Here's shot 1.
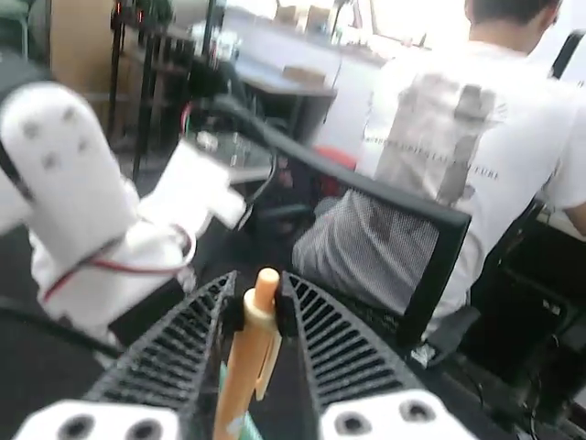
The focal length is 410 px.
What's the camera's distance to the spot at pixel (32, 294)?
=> 452 millimeters
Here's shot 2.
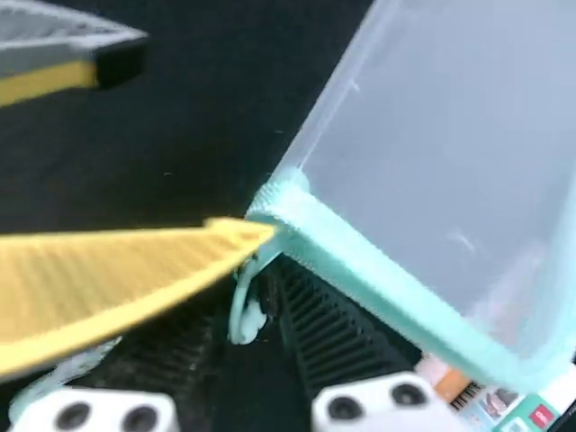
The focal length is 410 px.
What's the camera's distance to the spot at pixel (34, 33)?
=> 99 millimeters
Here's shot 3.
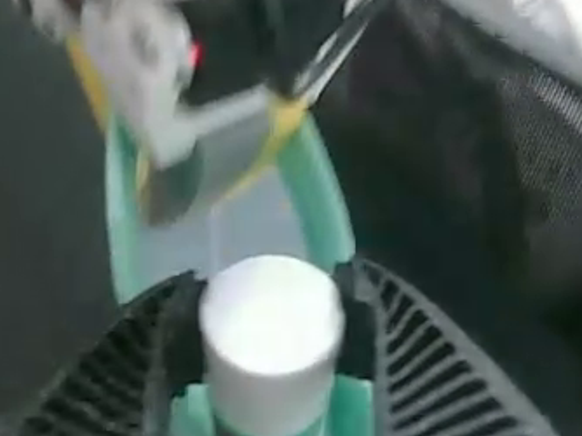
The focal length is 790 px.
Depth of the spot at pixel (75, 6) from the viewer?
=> 137 millimeters
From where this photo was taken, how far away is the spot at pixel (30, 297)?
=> 358 millimeters
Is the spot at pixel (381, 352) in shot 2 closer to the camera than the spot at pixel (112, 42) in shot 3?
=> yes
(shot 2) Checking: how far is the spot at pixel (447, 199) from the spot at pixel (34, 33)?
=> 188 millimeters
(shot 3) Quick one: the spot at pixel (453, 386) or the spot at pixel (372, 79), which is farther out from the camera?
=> the spot at pixel (372, 79)
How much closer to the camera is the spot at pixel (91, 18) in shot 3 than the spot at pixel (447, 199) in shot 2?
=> 76 millimeters
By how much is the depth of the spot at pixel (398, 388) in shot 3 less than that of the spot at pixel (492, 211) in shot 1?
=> 504 millimeters
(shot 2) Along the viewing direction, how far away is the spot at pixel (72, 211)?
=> 189 millimeters
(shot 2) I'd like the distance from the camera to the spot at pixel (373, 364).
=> 86 millimeters
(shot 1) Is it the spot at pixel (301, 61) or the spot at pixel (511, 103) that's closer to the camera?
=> the spot at pixel (511, 103)
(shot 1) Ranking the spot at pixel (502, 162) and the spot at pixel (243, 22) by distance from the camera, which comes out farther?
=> the spot at pixel (243, 22)
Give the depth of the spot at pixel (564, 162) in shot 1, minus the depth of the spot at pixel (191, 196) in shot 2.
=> 375 millimeters
